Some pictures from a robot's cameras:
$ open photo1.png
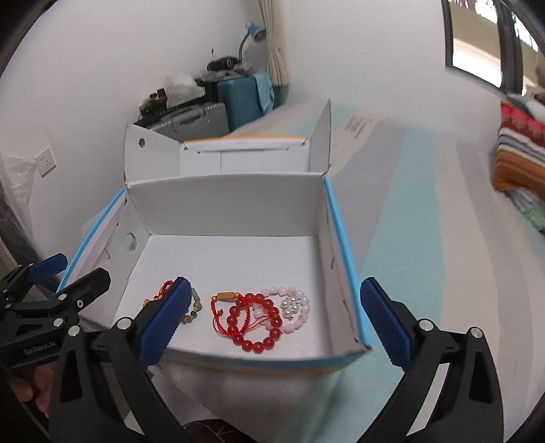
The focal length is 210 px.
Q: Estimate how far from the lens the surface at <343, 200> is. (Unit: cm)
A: 43.8 centimeters
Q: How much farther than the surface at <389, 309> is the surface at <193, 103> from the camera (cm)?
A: 74.9 centimeters
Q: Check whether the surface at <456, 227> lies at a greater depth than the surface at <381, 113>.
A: no
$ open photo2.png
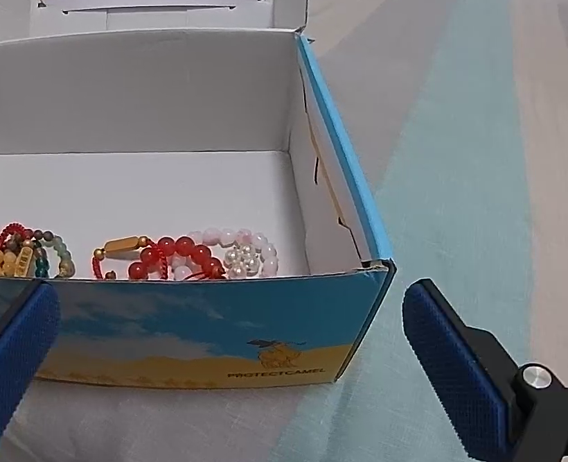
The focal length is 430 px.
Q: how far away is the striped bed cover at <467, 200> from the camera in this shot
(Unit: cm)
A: 36.3 centimeters
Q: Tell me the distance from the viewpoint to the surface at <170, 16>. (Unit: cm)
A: 48.9 centimeters
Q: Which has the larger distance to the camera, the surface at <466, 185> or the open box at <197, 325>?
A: the surface at <466, 185>
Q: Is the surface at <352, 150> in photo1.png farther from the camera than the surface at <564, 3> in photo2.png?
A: no
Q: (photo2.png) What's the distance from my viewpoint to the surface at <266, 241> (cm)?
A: 30.8 centimeters
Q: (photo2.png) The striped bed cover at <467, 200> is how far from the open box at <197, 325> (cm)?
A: 28.4 centimeters
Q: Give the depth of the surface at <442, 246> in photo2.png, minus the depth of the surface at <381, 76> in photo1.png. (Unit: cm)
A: -52.0 centimeters
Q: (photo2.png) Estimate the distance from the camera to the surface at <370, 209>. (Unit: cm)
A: 18.4 centimeters
